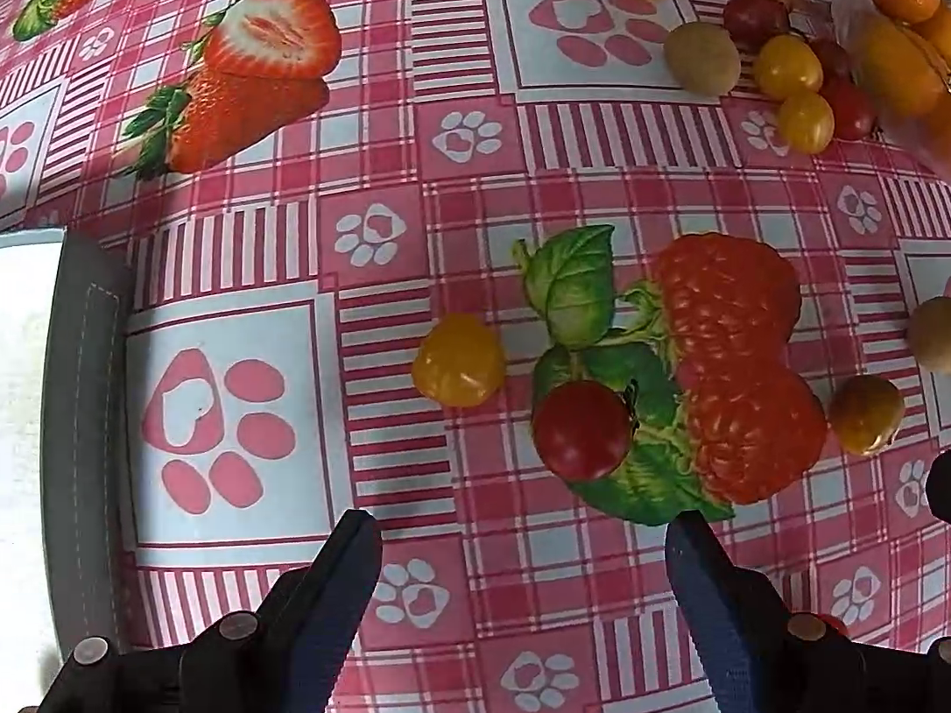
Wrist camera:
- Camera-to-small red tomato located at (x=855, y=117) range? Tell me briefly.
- I'd say 14.2 cm.
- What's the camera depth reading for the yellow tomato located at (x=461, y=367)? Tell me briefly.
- Maybe 11.8 cm.
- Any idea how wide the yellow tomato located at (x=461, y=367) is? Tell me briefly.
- 2.0 cm or so.
